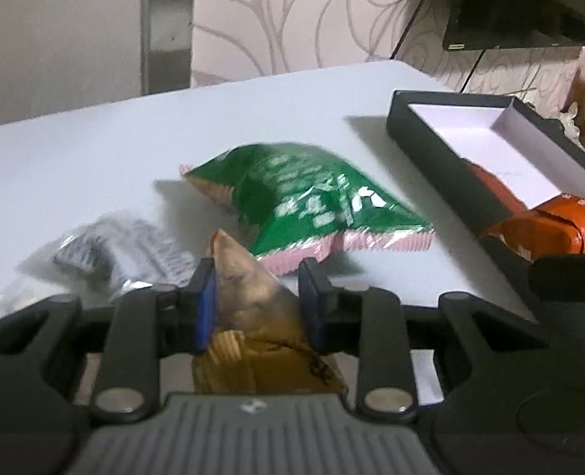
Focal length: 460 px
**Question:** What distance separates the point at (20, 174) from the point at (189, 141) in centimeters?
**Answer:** ~14.1 centimetres.

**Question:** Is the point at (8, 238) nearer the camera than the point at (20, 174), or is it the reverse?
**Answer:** The point at (8, 238).

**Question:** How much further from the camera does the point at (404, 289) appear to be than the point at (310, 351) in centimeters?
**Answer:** ~16.4 centimetres.

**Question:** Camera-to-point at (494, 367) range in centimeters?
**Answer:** ~7.0 centimetres.

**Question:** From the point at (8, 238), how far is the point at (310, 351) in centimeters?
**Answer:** ~22.9 centimetres.

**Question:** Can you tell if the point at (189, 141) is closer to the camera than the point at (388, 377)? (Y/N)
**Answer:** N.

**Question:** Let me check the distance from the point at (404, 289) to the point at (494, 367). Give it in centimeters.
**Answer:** ~21.1 centimetres.

